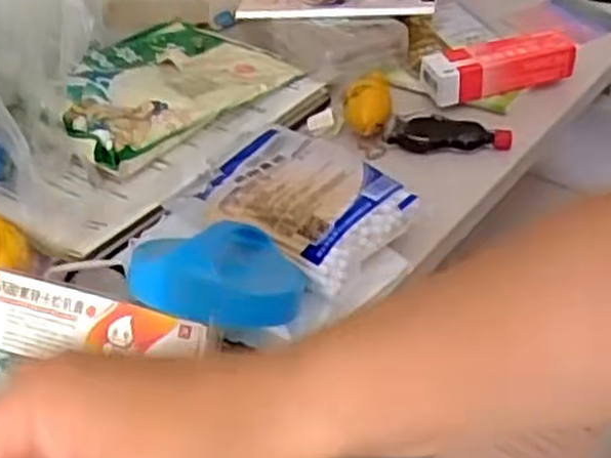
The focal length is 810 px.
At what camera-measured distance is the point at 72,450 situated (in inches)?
9.54

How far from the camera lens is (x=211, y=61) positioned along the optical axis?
2.125 feet

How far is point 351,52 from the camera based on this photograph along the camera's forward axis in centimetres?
61.8

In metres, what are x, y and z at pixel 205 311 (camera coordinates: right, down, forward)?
(-0.048, 0.040, 0.390)

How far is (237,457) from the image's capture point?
0.244 m

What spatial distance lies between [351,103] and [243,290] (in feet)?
0.737

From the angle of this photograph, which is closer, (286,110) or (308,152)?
(308,152)

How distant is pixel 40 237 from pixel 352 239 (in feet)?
0.629

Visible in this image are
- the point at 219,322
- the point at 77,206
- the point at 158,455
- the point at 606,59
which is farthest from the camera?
the point at 606,59

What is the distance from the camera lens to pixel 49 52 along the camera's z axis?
22.52 inches

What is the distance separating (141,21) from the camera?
70.0cm

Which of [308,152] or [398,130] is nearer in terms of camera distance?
[308,152]

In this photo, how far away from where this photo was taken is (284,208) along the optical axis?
18.90 inches

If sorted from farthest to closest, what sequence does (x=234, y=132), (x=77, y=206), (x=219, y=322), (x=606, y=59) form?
1. (x=606, y=59)
2. (x=234, y=132)
3. (x=77, y=206)
4. (x=219, y=322)

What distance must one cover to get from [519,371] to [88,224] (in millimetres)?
299

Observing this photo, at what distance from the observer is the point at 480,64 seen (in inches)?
22.90

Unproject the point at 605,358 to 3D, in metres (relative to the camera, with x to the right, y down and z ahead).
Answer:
(0.111, 0.048, 0.303)

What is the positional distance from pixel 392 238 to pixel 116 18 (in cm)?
35.6

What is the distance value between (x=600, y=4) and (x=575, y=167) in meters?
0.138

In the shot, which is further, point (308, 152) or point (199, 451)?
point (308, 152)

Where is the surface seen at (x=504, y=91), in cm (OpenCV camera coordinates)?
(14.8, -10.2, 59.8)

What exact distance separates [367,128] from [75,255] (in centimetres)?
22.1

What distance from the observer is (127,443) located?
0.240 metres
